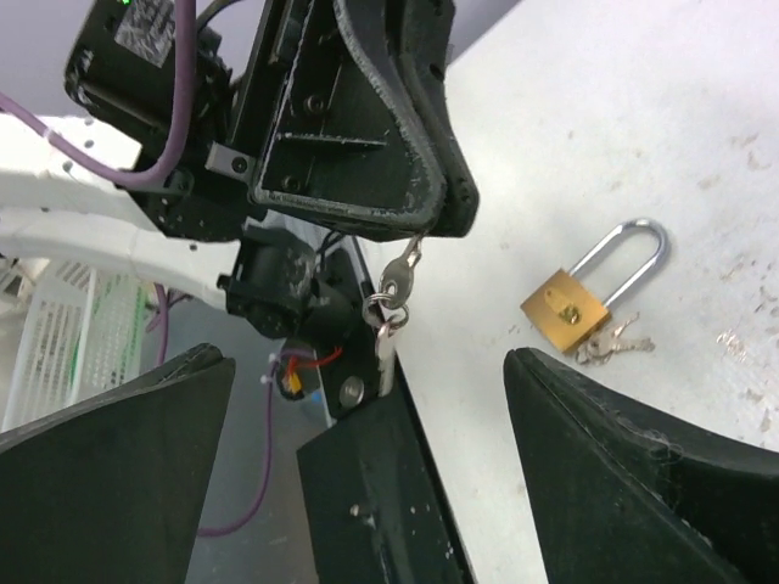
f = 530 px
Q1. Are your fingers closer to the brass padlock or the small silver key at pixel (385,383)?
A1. The brass padlock

